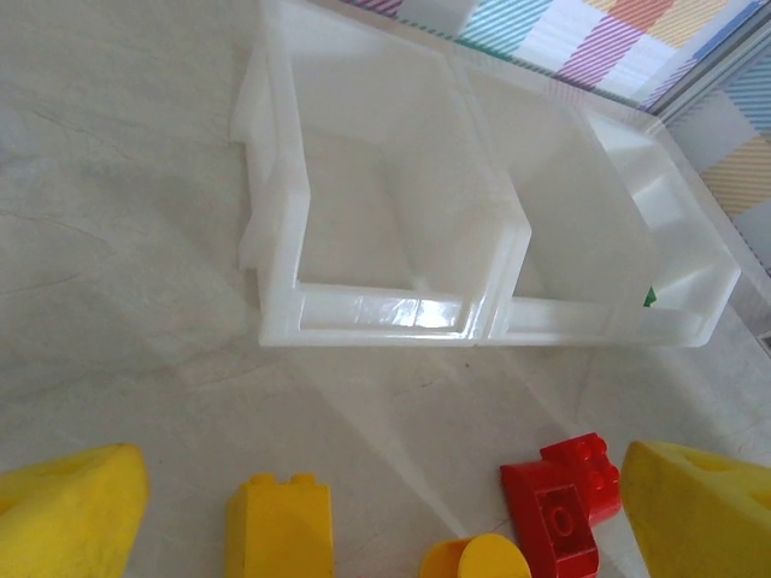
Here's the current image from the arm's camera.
(1) which way does the red brick @ [561, 493] need to move to get to the yellow brick @ [278, 529]? left or right?
Solution: Left.
(2) Look at the red brick @ [561, 493]. Is the yellow brick @ [278, 529] closer to the camera than that, or farther?
Solution: Closer.
